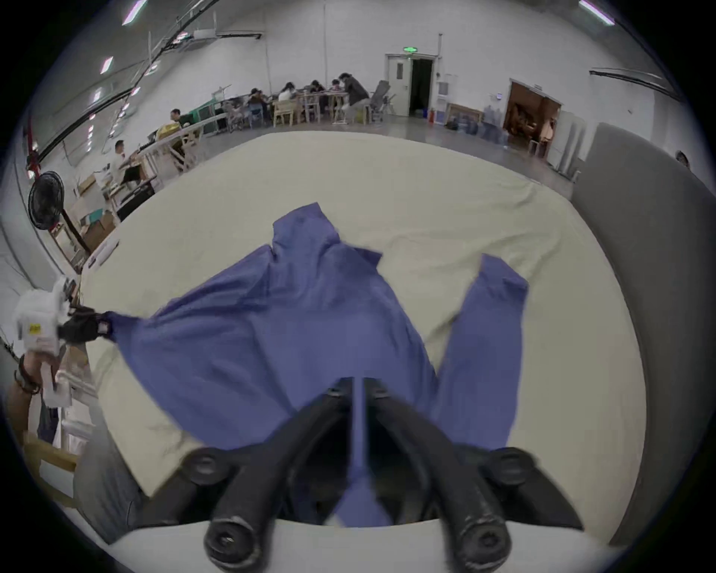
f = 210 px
Next, the distance between the point at (229, 431) and the point at (262, 306). (in cm)
17.5 centimeters
Distance between the point at (494, 273) and the point at (225, 252) please
(in cm)
51.0 centimeters
Estimate the distance between the camera and the point at (517, 297). (in cm)
29.7 centimeters
How far does the camera sit from the point at (262, 306), in cm?
28.4 centimeters
Quick one: depth of the point at (271, 228), in cm?
41.0 centimeters
